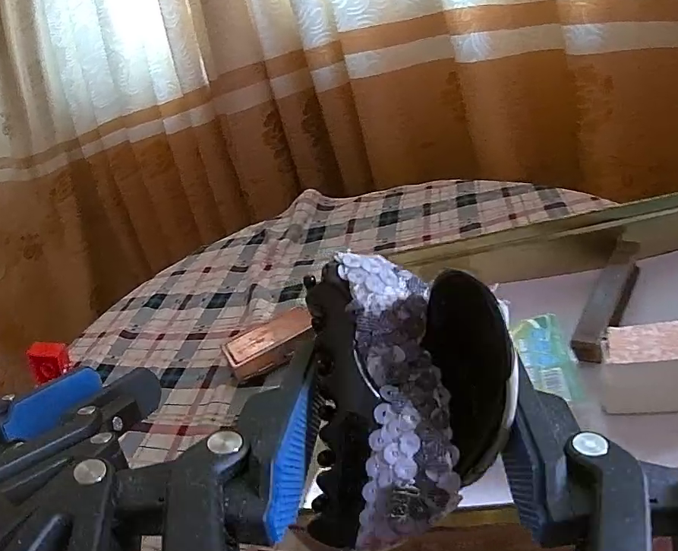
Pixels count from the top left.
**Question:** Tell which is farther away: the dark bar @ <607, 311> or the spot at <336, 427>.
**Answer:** The dark bar @ <607, 311>.

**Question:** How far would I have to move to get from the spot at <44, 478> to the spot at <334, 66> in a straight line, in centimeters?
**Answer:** ~61.9 cm.

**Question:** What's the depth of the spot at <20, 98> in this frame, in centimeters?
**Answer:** ~101.0 cm.

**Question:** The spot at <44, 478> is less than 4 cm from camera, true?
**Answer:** Nope.

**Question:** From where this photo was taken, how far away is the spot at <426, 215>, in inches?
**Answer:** ~18.0 in.

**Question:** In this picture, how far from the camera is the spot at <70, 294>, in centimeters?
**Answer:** ~116.0 cm.

